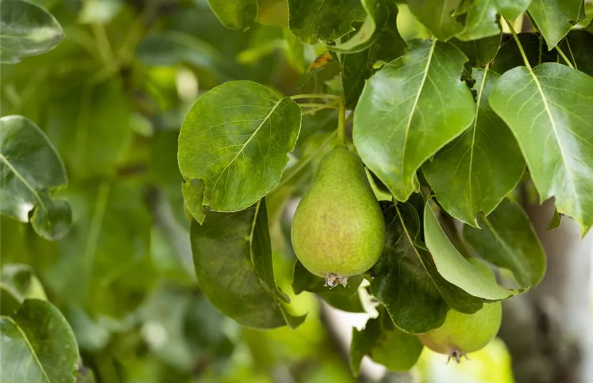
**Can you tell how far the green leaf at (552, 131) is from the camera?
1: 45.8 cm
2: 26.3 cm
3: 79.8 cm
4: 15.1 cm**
1

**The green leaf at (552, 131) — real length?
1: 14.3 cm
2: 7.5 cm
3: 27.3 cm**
2

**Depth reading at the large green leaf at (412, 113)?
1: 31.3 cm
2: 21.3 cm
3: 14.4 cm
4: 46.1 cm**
4

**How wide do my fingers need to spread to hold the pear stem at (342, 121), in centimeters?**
0.4 cm

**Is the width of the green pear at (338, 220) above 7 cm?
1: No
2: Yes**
1

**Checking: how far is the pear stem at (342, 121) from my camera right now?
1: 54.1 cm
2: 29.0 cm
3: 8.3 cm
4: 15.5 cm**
1

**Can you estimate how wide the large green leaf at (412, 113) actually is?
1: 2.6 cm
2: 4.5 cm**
2

